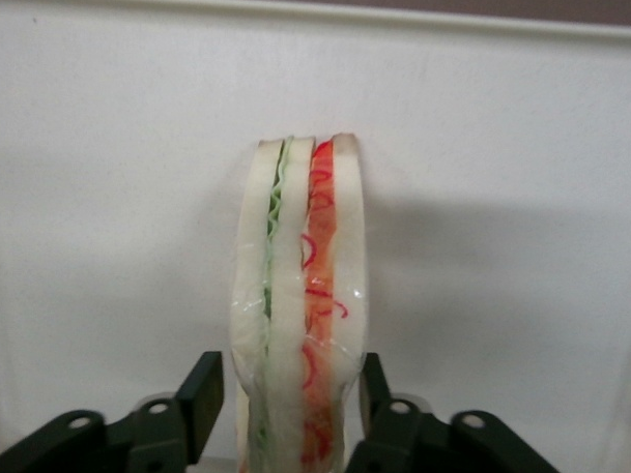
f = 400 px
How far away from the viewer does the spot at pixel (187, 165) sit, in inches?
It's 7.8 in away.

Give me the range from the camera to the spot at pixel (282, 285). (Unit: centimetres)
The camera is 13.8 cm from the spot at pixel (282, 285).

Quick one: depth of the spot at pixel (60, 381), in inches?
About 9.2 in from the camera.

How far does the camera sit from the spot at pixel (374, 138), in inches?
It's about 7.5 in away.

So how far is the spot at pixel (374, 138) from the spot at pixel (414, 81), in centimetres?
3.1 cm

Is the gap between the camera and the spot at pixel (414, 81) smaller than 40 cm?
Yes.

